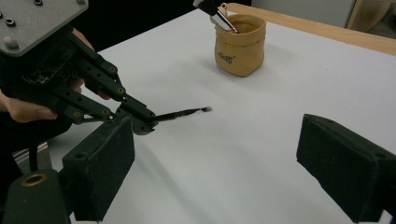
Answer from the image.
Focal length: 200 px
Width across the holder at (239, 44), please. Give it in cm. Answer in JSON.
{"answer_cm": 7.7}

How far is the white bench at (261, 131) away from the holder at (239, 44), in cm? Answer in JSON.
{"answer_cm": 13.3}

I'm trying to tell which is farther from the camera, the white bench at (261, 131) or the holder at (239, 44). Answer in JSON.
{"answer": "holder"}

